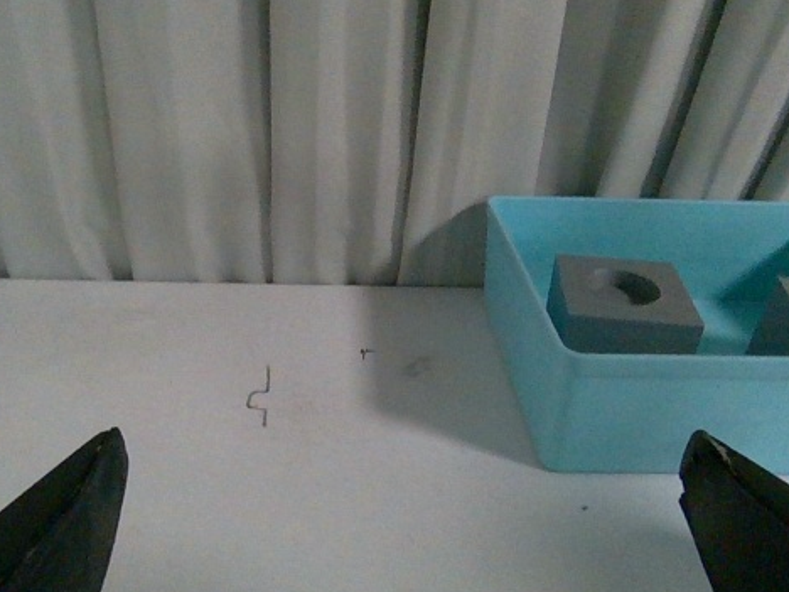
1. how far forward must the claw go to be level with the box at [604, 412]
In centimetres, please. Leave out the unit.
24.5
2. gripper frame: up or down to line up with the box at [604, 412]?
down
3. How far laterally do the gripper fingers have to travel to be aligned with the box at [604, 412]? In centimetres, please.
right: 16.2
